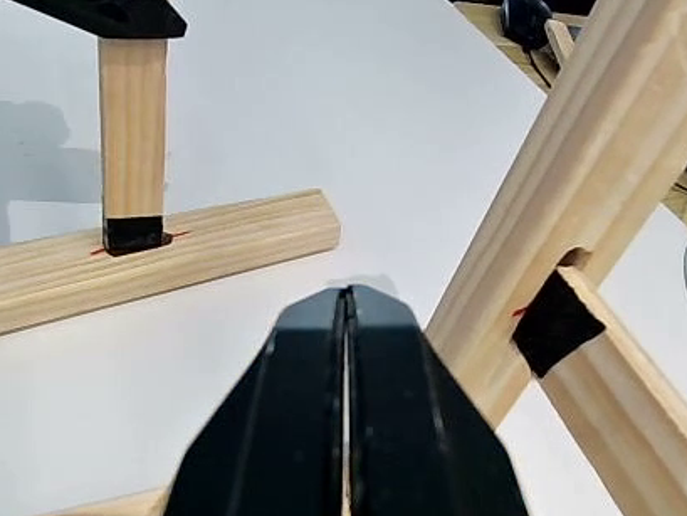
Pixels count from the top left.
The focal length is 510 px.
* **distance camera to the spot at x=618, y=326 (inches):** 4.8
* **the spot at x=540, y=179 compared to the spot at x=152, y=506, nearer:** spot at x=540, y=179
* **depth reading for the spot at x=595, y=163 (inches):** 4.5
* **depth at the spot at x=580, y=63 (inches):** 4.3
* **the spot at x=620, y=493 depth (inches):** 4.5
